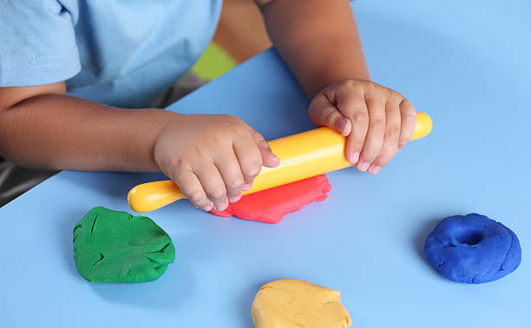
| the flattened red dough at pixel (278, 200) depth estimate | 496 mm. |
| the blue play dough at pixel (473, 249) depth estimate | 465 mm. |
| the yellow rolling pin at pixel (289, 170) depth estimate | 486 mm. |
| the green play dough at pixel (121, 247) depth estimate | 463 mm. |
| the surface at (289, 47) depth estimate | 621 mm. |
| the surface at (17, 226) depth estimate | 478 mm. |
